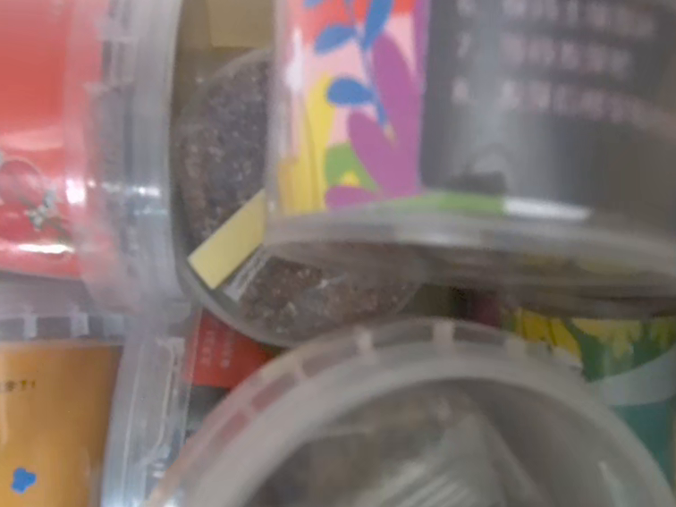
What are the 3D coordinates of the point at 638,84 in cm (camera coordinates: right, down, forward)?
(3.1, -1.6, 6.0)

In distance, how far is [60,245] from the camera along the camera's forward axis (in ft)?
0.348

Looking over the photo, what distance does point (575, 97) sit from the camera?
2.30 inches

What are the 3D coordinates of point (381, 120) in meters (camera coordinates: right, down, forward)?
(0.005, -0.013, 0.062)

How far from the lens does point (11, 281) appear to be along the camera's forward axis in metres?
0.119

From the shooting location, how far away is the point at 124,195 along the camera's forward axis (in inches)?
4.04

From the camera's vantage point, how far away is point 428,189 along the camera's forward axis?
2.38 inches

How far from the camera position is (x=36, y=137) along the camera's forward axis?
0.100m

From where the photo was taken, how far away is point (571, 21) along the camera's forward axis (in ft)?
0.191

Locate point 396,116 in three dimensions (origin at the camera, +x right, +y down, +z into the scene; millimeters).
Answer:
(6, -13, 62)

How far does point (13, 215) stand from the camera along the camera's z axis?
0.340ft

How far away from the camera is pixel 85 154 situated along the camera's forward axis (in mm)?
100
